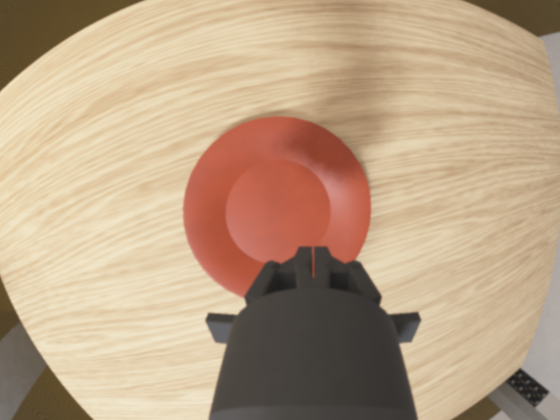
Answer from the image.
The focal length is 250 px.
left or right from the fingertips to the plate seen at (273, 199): left
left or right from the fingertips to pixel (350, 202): right
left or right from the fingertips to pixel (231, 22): left
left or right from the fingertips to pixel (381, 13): right
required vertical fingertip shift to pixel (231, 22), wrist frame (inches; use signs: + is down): -6.9
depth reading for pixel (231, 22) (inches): 7.2
